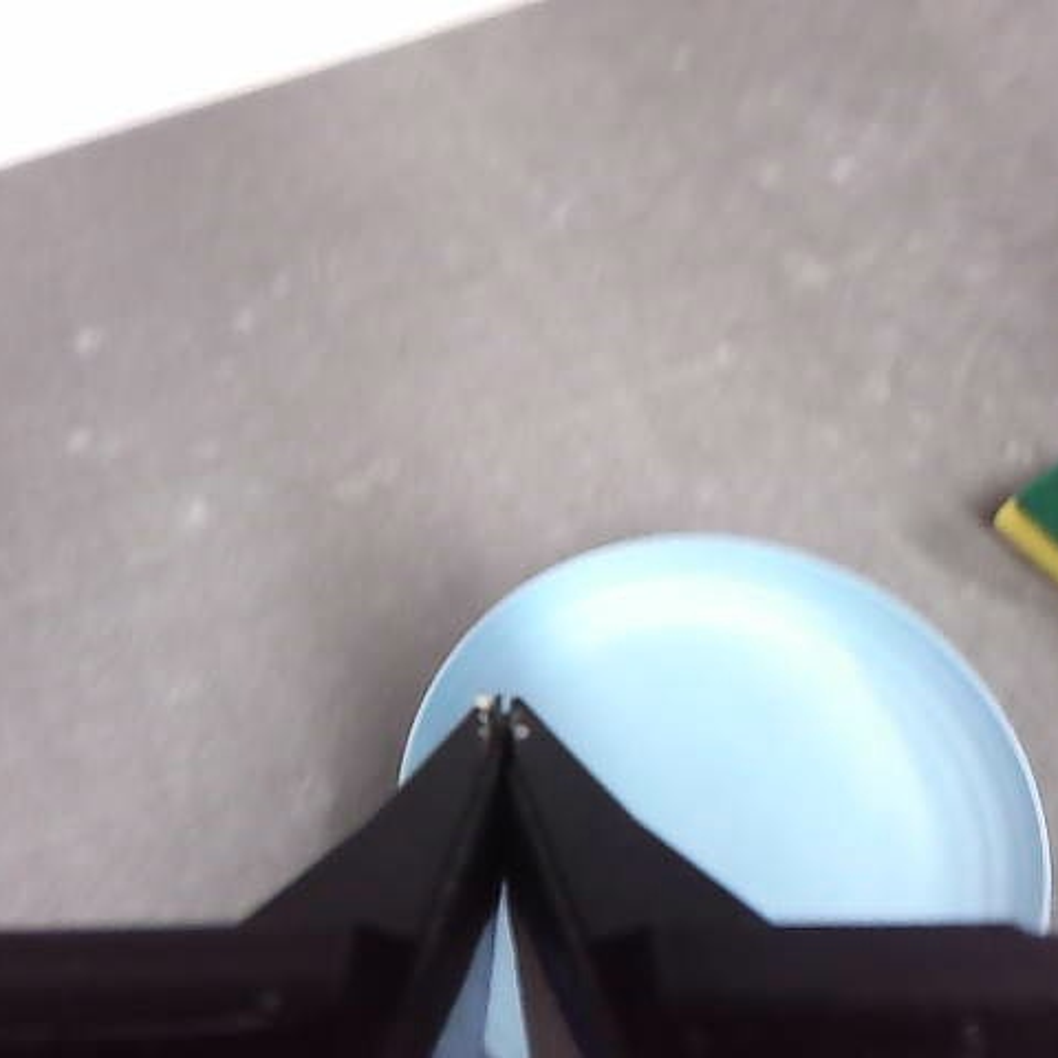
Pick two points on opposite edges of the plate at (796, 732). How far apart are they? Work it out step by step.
Physical size ≈ 19.4 cm
Edge pixels: (483, 618), (1046, 836)
Size in the image = √((1046 - 483)² + (836 - 618)²) = 604 px
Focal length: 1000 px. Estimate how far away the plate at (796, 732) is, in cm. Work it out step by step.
Depth = focal length × physical size / size in the image = 1000 × 19.4 / 604 = 32.1 cm
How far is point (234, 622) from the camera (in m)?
0.406
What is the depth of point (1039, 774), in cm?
34.2
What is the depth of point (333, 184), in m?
0.597
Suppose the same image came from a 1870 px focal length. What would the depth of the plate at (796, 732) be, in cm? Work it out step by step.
Depth = focal length × physical size / size in the image = 1870 × 19.4 / 604 = 60.1 cm
